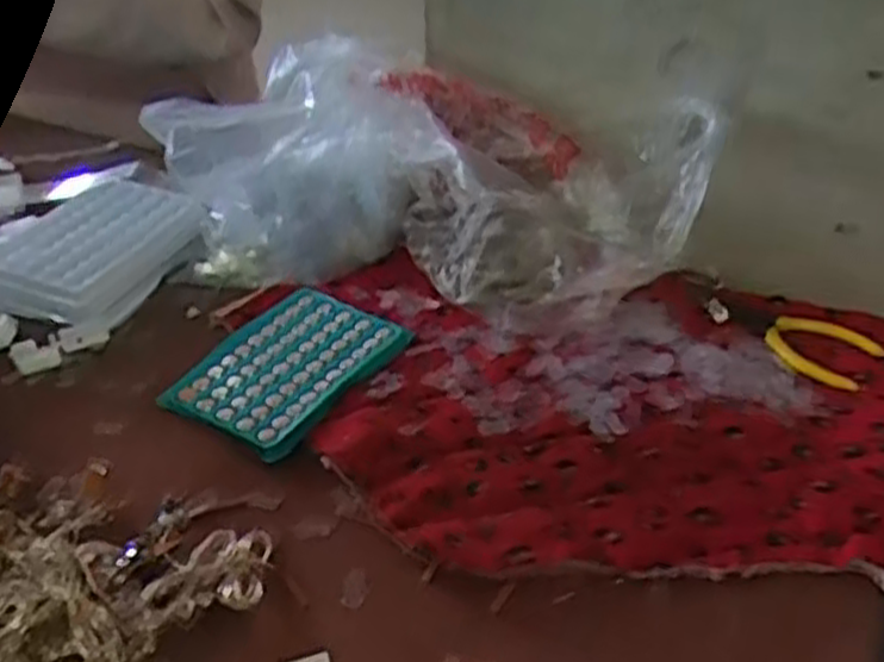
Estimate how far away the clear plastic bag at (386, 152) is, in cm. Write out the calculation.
Opposite edges: (140, 121), (711, 163)
Real size: about 36.8 cm
Size in pixels = sqrt((711 - 140)^2 + (163 - 121)^2) = 573 px
Focal length: about 930 px
Distance from the camera = focal length * real size / size in pixels = 930 * 36.8 / 573 = 59.7 cm
